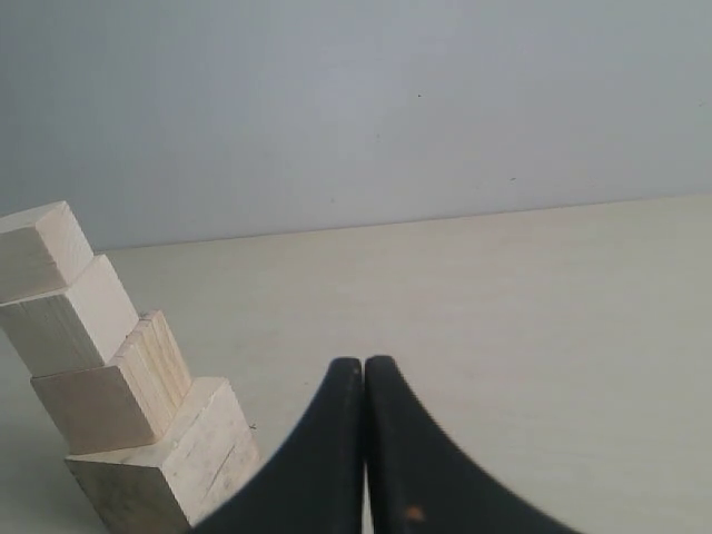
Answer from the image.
> Find the difference in distance from the camera, point <51, 96> versus point <537, 385>.
Depth-wise, point <51, 96> exceeds point <537, 385> by 43.3 centimetres.
> What distance is point <332, 285> from the camera at?
The depth at point <332, 285> is 64.1 centimetres.
> How far are point <636, 319> and point <332, 285> from each other?
A string stretched from point <636, 319> to point <332, 285> would measure 31.9 centimetres.
> Let me know the depth of point <639, 57>.
Looking through the camera, point <639, 57> is about 57.5 centimetres away.
